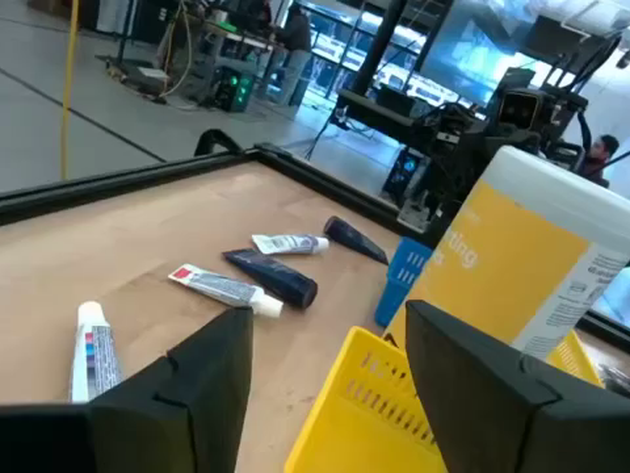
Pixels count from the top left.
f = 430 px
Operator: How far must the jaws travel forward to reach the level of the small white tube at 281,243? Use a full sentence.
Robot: Along where the gripper points, the separation between its tips and the small white tube at 281,243 is 37.3 centimetres.
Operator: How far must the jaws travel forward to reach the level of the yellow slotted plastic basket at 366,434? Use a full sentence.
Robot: Along where the gripper points, the separation between its tips and the yellow slotted plastic basket at 366,434 is 14.3 centimetres.
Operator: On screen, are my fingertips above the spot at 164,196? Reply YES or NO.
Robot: NO.
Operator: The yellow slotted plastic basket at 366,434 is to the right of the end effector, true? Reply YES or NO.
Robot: YES.
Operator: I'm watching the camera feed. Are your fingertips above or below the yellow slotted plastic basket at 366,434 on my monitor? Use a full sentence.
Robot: The fingertips appear above the yellow slotted plastic basket at 366,434 in the 2D image.
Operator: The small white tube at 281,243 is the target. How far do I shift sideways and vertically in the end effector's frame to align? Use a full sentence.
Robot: The alignment correction needed for the small white tube at 281,243 in gripper coordinates is 1.8 centimetres to the left and 11.8 centimetres down.
